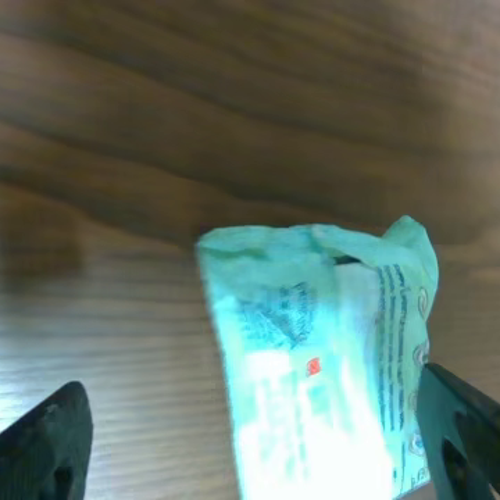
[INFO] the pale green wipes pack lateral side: right
